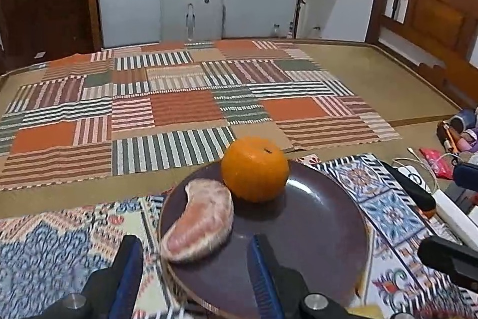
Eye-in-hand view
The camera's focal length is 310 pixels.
Prompt: Is the width of the peeled pink pomelo segment at pixel column 202, row 225 above 2 cm? Return a boolean.
Response: True

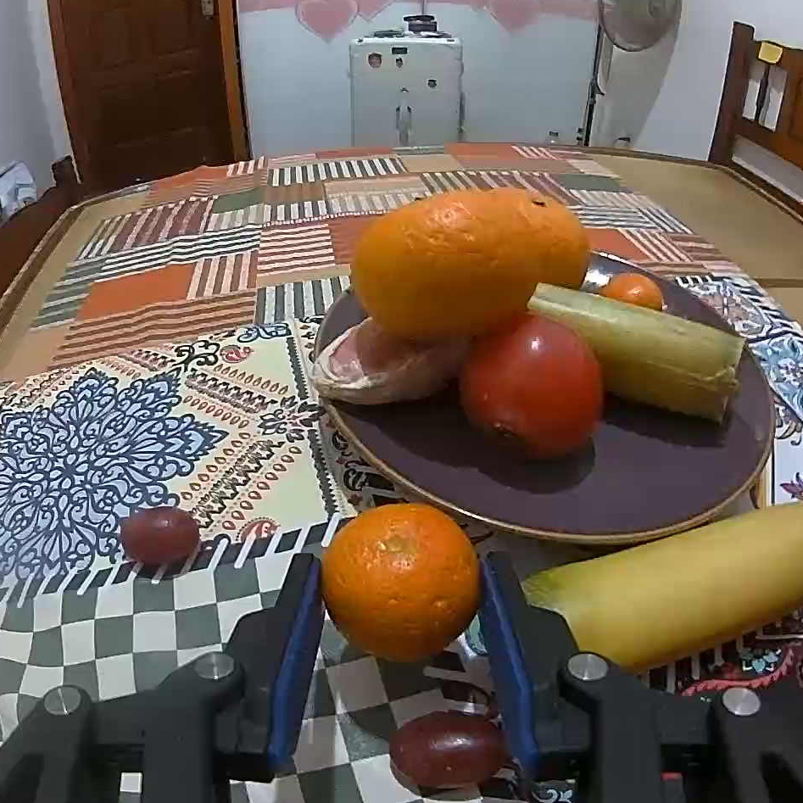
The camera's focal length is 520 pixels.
Prompt: Is the width of the small orange at pixel column 400, row 571 above 2 cm? Return a boolean.
Response: True

